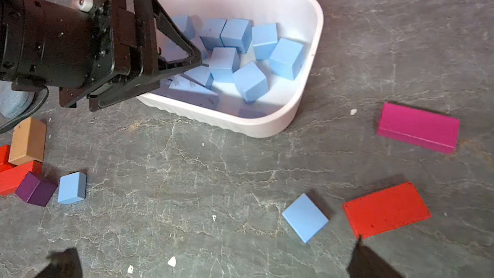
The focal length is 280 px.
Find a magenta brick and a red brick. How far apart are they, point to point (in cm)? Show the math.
Magenta brick: at (419, 128), depth ≈ 25.7 cm
Red brick: at (386, 208), depth ≈ 23.7 cm
Gap across the image ≈ 7.7 cm
Depth gap = 25.7 - 23.7 = 2.0 cm
Straight-line distance = √(gap across the image² + depth gap²) = √(7.7² + 2.0²) = 8.0 cm
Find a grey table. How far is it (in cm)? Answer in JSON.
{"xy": [205, 167], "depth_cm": 31.9}
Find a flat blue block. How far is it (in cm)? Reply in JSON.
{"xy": [305, 218], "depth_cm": 25.2}
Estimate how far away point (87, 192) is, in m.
0.35
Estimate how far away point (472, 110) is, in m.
0.26
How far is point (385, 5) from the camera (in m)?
0.34
